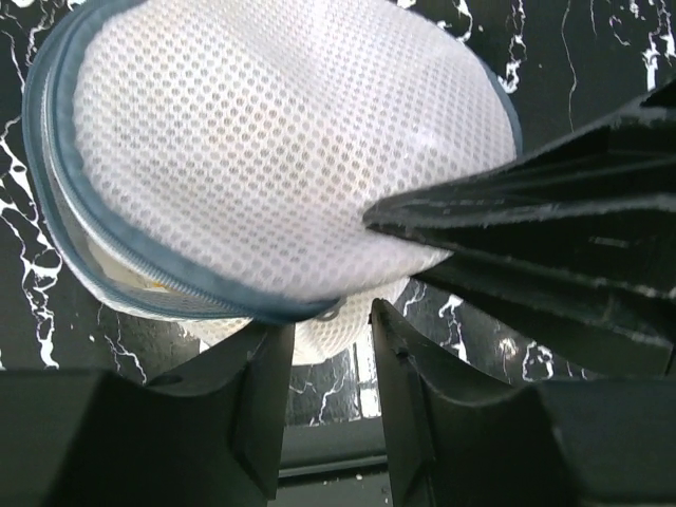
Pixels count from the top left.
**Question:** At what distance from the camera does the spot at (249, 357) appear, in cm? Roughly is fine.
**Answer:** The depth is 9 centimeters.

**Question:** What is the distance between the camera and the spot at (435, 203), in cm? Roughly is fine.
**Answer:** 12 centimeters from the camera.

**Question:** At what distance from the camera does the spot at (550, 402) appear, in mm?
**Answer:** It's about 34 millimeters away.

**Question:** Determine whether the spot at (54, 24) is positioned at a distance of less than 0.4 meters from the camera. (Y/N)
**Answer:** Y

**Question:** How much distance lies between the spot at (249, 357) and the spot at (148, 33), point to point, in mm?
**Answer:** Roughly 111 millimeters in a straight line.

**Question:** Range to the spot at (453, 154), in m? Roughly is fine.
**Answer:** The camera is 0.14 meters from the spot at (453, 154).

